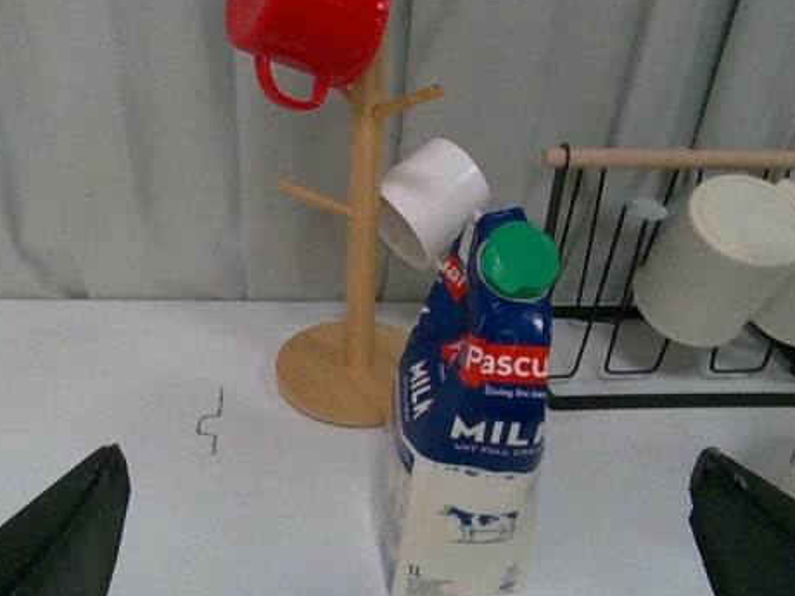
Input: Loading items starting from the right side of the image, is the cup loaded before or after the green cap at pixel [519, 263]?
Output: After.
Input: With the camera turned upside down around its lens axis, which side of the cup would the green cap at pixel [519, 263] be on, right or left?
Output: Left.
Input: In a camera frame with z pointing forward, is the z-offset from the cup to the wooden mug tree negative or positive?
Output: Positive.
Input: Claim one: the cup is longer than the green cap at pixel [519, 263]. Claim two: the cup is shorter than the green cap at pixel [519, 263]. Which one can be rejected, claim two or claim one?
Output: Claim two.
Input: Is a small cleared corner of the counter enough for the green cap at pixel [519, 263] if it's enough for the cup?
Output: Yes.
